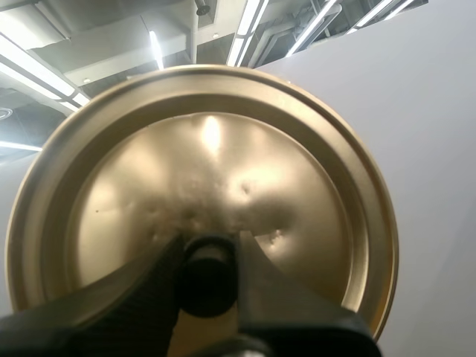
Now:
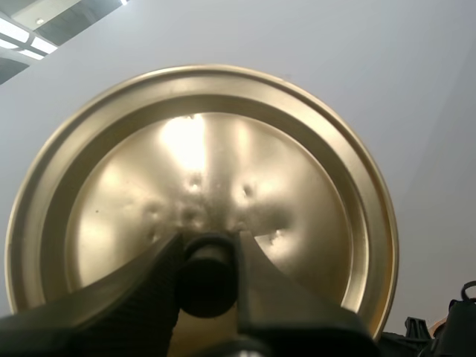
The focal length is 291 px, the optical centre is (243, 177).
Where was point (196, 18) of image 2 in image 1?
hidden
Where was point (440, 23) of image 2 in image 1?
[454, 156]
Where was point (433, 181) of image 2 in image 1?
[447, 308]
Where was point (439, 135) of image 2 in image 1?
[453, 260]
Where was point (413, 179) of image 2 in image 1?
[426, 302]
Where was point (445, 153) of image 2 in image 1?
[459, 280]
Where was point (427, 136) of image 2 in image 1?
[441, 259]
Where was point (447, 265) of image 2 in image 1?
out of view
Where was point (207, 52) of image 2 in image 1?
hidden
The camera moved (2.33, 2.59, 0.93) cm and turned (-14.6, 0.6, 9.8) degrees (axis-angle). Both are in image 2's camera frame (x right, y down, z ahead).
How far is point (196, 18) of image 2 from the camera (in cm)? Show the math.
Same point in image 1: hidden, so can't triangulate
Depth by eye ≈ 39.7 cm
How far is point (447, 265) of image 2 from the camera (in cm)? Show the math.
Same point in image 1: out of view, so can't triangulate
Depth by eye ≈ 57.4 cm
